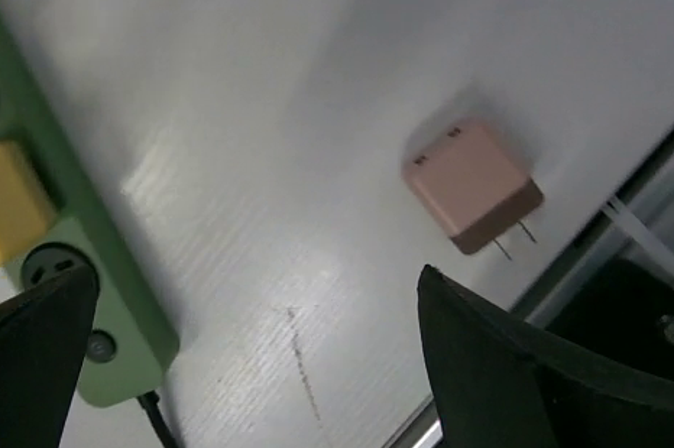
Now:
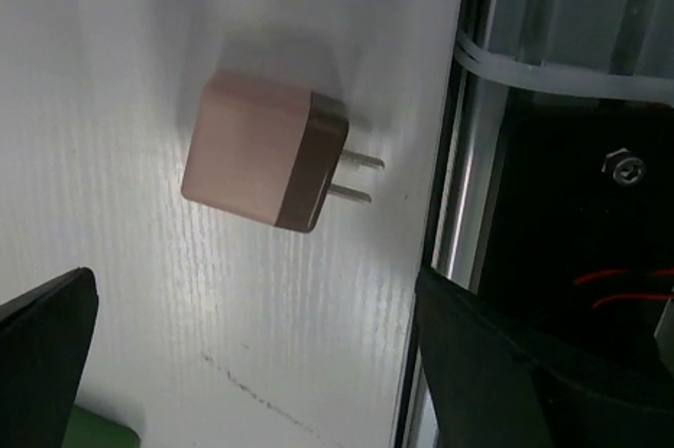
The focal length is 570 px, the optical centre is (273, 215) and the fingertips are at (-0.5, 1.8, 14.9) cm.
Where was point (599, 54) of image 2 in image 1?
out of view
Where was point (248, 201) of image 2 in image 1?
[446, 207]
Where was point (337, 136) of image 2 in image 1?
[535, 202]
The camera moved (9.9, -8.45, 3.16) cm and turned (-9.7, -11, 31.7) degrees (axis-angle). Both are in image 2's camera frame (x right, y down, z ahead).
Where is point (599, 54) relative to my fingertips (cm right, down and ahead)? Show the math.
Match in image 1: out of view, so can't triangulate
Depth by eye ≈ 17.6 cm
Right of the camera = (x − centre x) × depth ÷ focal length = (599 − 273) × 17.6 ÷ 570 = 10.1 cm
Down from the camera = (y − centre y) × depth ÷ focal length = (54 − 215) × 17.6 ÷ 570 = -5.0 cm
Offset = (right, down, depth) − fingertips = (10.1, -5.0, 17.6) − (-0.5, 1.8, 14.9) = (10.6, -6.8, 2.7) cm
Is that point where the fingertips would close? no
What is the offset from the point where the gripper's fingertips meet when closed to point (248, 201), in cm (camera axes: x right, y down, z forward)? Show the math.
Match in image 1: (446, 207)
Lens distortion: small
With the camera's turn undone = (446, 207) rotated by (9.7, 11, -31.7) degrees = (514, -23)
Parallax in x = 514 − 248 = 266 px
Pixels from centre = 514 − 273 = 241 px
Depth = (focal length × move right − pixels from centre × move ahead) ÷ parallax = (570 × 9.9 − 241 × 3.16) ÷ 266 = (5643 − 761.56) ÷ 266 = 4881.44 ÷ 266 = 18.4 cm
Right of the camera = (x − centre x) × depth ÷ focal length = (248 − 273) × 18.4 ÷ 570 = -0.8 cm
Down from the camera = (y − centre y) × depth ÷ focal length = (201 − 215) × 18.4 ÷ 570 = -0.5 cm
Offset = (right, down, depth) − fingertips = (-0.8, -0.5, 18.4) − (-0.5, 1.8, 14.9) = (-0.3, -2.3, 3.5) cm
Is that point where the fingertips would close? no
